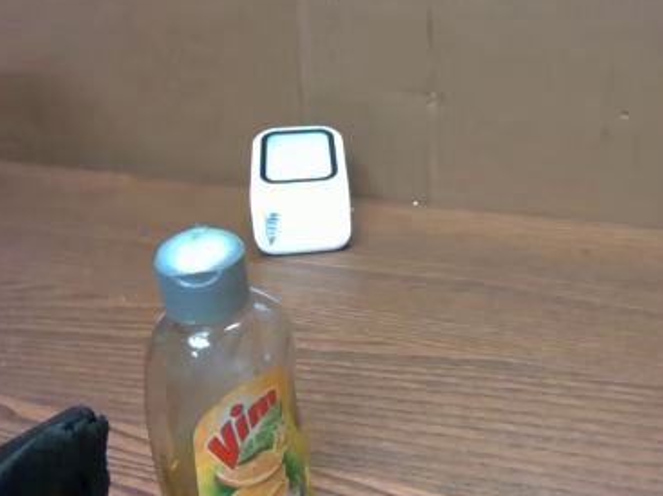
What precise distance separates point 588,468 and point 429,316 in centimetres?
17.4

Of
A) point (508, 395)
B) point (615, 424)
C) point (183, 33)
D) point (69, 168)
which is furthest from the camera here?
point (69, 168)

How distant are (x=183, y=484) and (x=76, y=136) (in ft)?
2.209

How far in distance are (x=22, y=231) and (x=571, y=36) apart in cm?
58.1

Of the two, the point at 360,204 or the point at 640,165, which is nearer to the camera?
the point at 640,165

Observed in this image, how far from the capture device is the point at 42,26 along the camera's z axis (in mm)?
760

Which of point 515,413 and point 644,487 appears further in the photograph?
point 515,413

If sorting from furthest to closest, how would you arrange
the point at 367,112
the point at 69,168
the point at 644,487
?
1. the point at 69,168
2. the point at 367,112
3. the point at 644,487

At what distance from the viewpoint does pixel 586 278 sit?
0.487m

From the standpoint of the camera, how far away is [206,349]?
0.748 feet

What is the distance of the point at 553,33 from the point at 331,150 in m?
0.240

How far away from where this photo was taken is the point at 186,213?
0.673 meters

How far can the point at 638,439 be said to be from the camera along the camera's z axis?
0.325m

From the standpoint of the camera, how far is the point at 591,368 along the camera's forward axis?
1.253ft

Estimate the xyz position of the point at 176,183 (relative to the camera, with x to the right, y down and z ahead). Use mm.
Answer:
(-188, -81, 759)

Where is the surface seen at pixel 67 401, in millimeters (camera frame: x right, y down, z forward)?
(-165, 97, 405)

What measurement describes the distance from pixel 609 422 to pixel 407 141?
37.6cm

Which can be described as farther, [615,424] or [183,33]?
[183,33]

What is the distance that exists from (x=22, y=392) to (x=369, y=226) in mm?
331

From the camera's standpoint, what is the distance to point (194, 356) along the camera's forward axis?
0.752ft

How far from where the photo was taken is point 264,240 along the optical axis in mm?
554

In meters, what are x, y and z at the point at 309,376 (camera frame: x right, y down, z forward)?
(-0.013, 0.086, 0.406)

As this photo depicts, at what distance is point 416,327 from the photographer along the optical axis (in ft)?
1.464
